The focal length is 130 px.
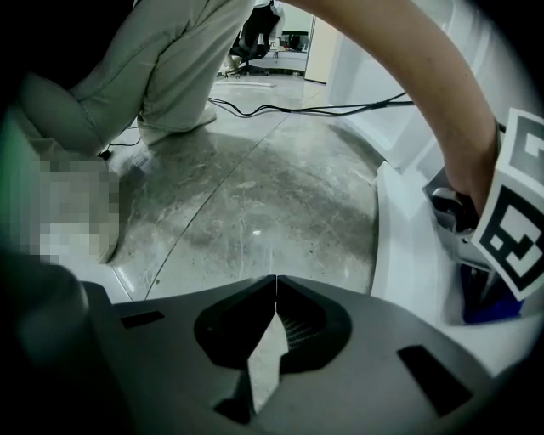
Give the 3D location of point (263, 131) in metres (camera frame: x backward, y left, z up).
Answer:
(-0.309, 0.026, 0.224)

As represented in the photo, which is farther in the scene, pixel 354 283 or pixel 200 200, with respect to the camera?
pixel 200 200

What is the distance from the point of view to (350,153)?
10.93 inches

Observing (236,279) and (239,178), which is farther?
(239,178)

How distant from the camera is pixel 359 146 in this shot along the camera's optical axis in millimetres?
300

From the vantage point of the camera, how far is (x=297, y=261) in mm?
152

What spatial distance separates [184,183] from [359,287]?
325 mm

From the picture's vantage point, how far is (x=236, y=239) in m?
0.164

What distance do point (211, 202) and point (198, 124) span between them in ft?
1.132

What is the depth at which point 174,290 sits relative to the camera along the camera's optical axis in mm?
124

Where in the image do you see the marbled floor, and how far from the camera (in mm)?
[256,195], 200 mm

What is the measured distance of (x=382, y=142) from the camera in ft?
0.630

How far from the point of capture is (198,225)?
0.561ft

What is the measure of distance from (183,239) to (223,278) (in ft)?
0.269

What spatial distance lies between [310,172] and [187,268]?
25.3 centimetres

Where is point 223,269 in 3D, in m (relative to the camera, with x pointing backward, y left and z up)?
(-0.144, 0.059, -0.067)

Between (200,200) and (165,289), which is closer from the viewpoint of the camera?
(165,289)

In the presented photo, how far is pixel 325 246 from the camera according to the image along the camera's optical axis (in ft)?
0.531
